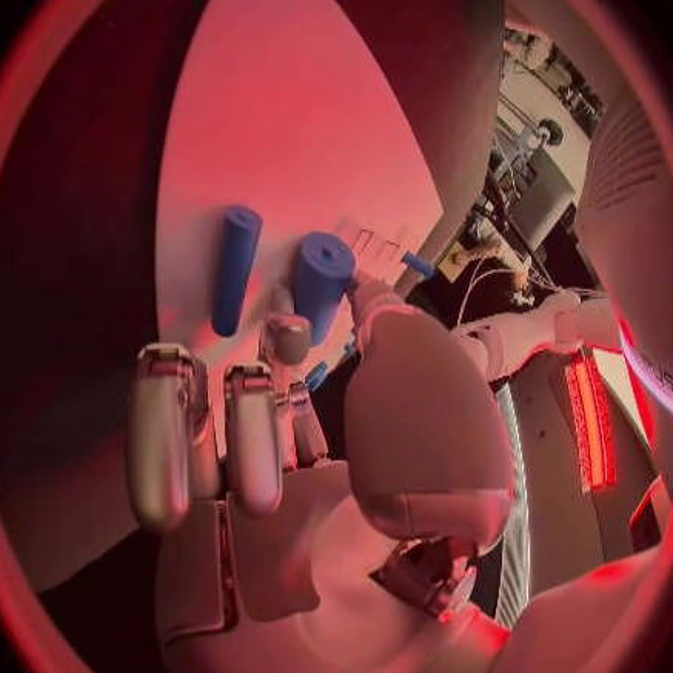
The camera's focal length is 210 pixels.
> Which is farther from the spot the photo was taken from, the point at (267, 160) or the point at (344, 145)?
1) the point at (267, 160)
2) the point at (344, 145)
2)
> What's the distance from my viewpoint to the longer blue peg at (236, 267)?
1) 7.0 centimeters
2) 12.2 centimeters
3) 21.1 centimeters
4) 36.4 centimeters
1)
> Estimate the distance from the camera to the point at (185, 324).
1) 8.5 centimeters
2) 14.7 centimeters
1)
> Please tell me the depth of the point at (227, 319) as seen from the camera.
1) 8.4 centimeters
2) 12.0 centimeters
1)
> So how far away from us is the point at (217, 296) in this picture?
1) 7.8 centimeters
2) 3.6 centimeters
1)
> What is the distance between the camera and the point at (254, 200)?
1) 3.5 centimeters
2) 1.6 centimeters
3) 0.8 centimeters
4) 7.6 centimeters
4)
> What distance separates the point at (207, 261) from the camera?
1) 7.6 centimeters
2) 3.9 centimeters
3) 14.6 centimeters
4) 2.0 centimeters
1)
